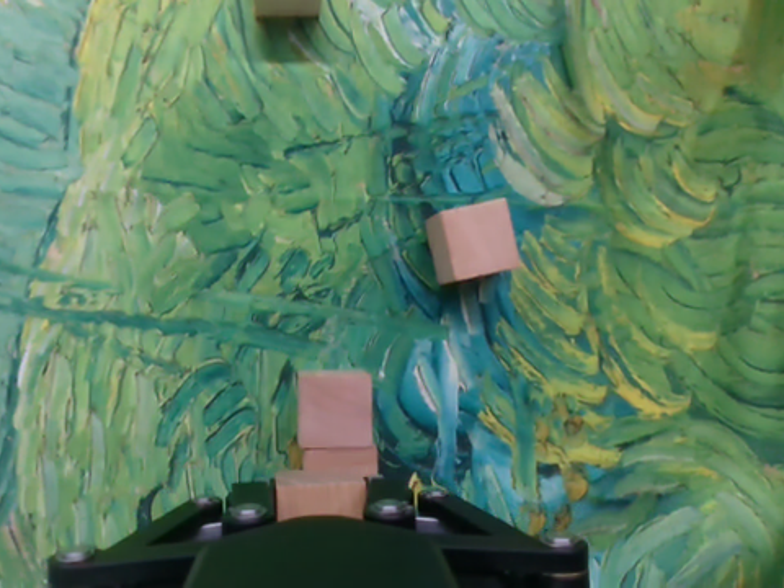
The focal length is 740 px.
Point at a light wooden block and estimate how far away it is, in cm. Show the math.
Position in the image: (317, 458)
Edges: (302, 462), (376, 462)
Span in pixels = 376 - 302 = 74 px
Actual span ≈ 3.0 cm
Distance = focal length · actual span / span in pixels = 740 · 3.0 / 74 = 30.0 cm
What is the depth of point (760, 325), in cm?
34.5
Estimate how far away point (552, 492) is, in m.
0.334
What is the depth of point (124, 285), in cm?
32.6
